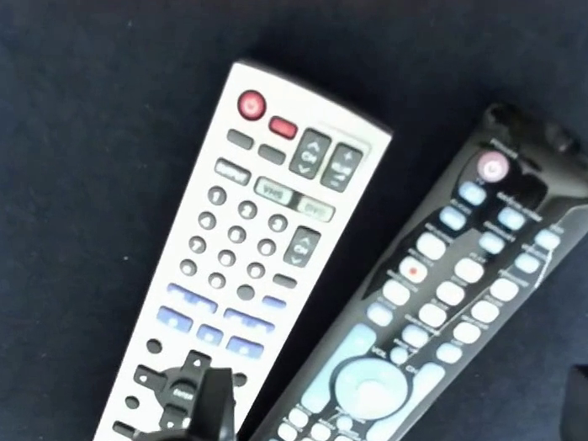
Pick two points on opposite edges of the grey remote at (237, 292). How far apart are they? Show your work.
Actual size ≈ 5.1 cm
Edge pixels: (158, 260), (298, 317)
Size in pixels = √((298 - 158)² + (317 - 260)²) = 151 px
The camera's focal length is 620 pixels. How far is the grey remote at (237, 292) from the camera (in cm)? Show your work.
Distance from the camera = focal length × actual size / size in pixels = 620 × 5.1 / 151 = 20.9 cm
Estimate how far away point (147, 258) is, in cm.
21.3
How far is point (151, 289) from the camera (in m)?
0.21
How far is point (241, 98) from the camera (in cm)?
17.6
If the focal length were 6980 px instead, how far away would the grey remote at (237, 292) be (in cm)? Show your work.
Distance from the camera = focal length × actual size / size in pixels = 6980 × 5.1 / 151 = 235.7 cm
